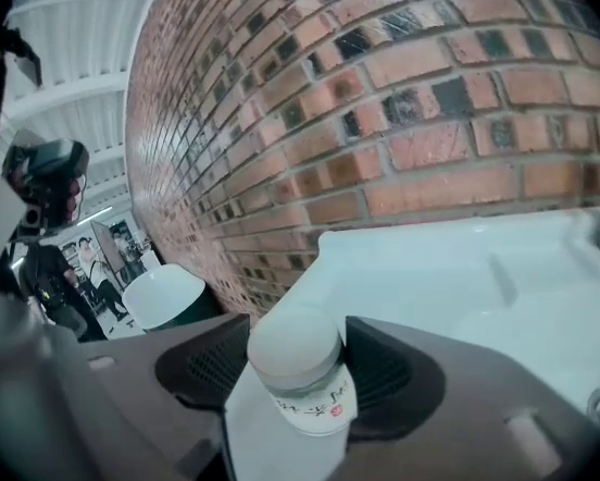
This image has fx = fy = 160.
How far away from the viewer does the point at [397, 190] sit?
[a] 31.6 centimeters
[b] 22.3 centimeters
b
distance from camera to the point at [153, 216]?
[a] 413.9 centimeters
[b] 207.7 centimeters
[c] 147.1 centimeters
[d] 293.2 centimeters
c
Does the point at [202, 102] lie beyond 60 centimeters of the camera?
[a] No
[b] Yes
a
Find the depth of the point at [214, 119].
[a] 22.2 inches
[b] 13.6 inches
b
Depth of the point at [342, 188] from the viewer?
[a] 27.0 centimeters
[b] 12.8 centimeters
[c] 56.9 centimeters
a
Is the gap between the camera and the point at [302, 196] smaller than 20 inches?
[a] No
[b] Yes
b
